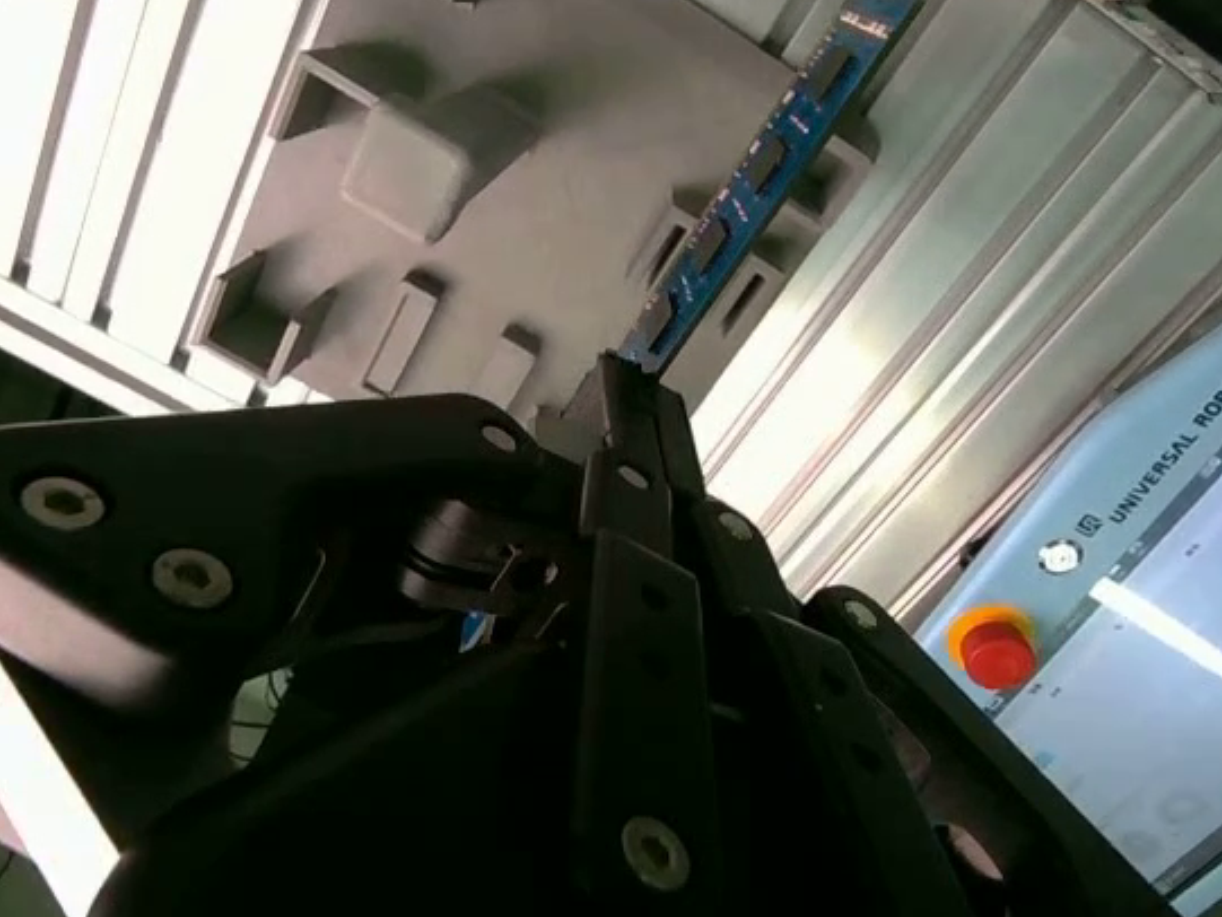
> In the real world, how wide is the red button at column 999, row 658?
2.8cm
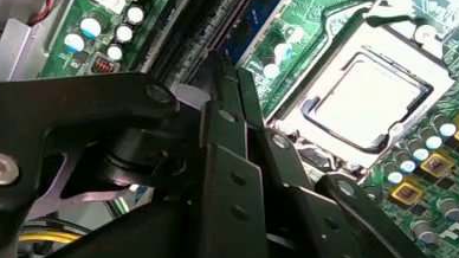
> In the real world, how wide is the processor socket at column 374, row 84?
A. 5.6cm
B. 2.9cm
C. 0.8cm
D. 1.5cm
A
